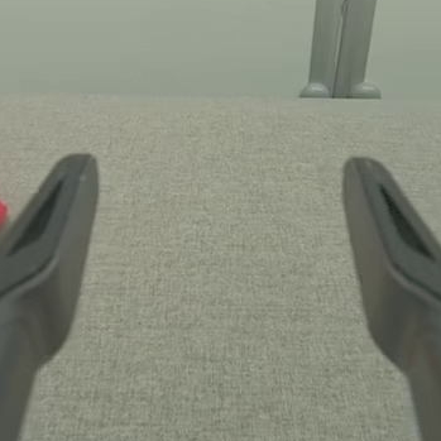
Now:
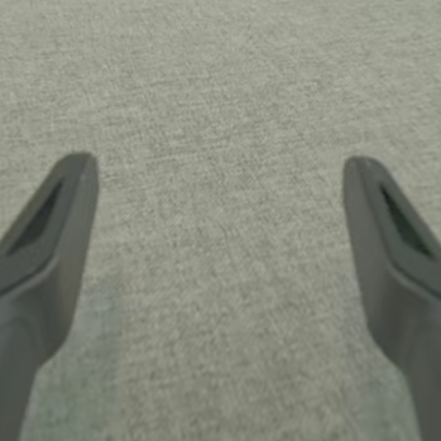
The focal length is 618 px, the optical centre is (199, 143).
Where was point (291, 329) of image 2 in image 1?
out of view
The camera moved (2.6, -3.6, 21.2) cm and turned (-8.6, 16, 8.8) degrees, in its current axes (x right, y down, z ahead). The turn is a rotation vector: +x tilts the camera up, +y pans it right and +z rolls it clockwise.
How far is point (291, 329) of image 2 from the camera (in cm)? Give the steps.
Match in image 1: out of view, so can't triangulate
Depth ~ 11.0 cm
